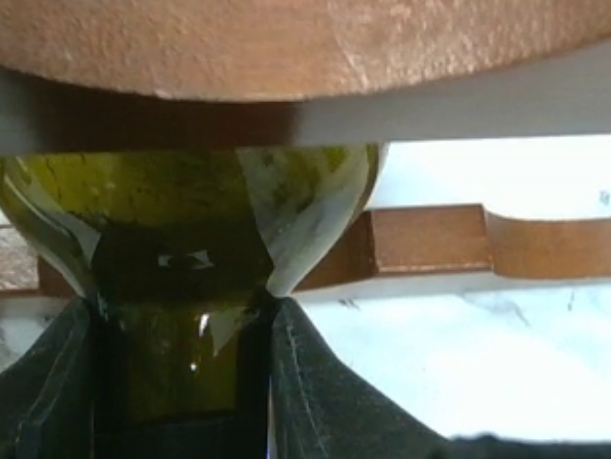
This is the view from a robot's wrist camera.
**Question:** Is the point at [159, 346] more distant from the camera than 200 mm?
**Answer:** No.

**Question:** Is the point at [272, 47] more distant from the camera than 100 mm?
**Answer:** No.

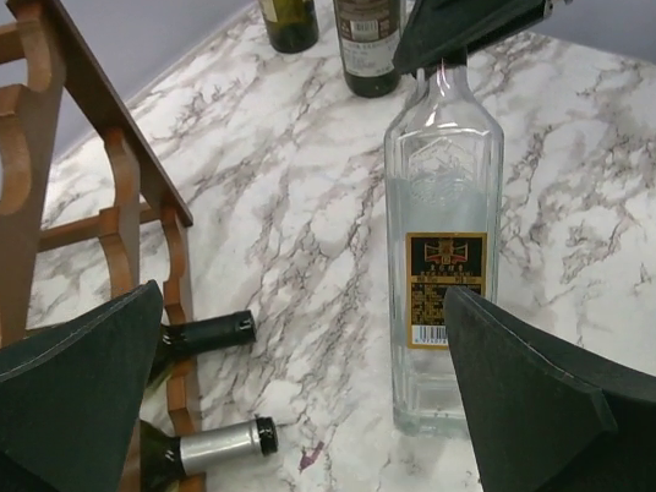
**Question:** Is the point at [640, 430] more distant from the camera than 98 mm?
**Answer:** No.

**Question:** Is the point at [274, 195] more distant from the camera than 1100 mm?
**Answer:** No.

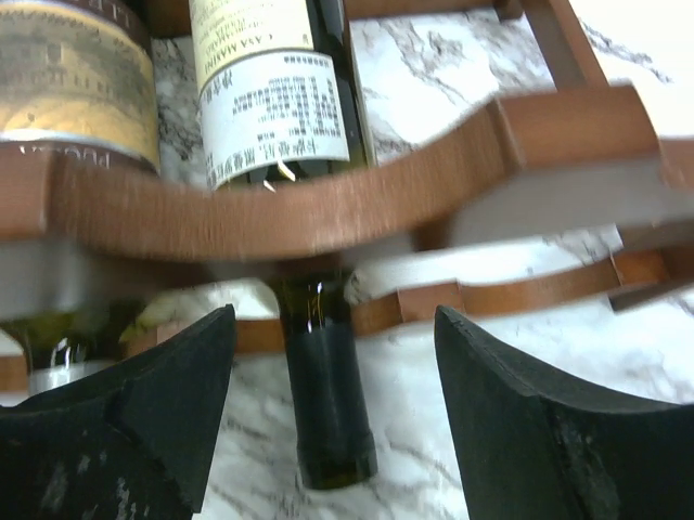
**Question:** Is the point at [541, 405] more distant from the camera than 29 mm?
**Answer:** Yes.

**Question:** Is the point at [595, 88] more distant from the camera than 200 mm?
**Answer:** No.

